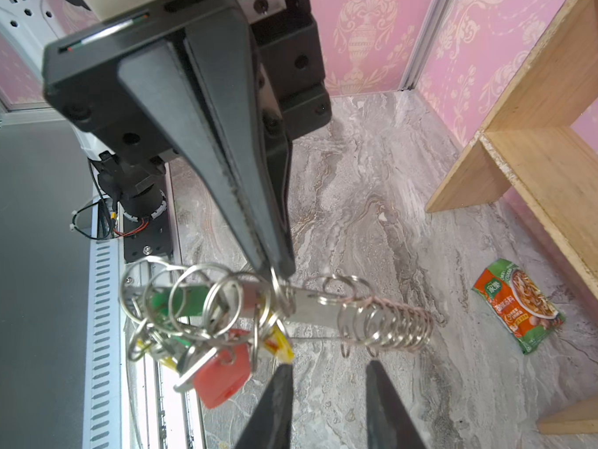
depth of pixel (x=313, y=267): 538 mm.
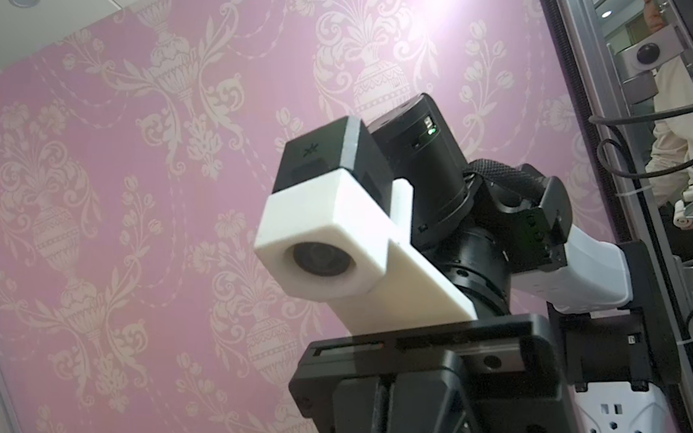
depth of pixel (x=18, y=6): 2060 mm.
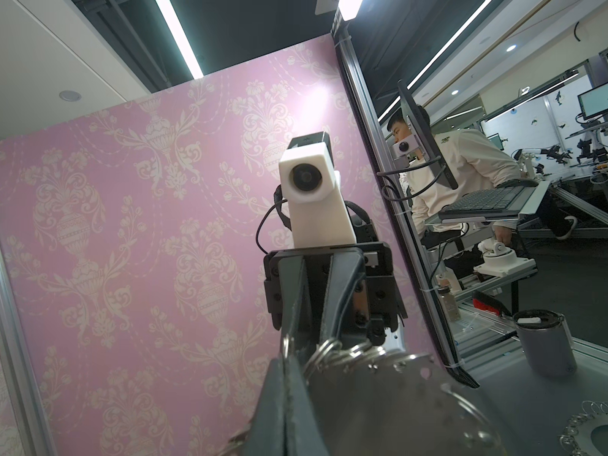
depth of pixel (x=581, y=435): 482 mm.
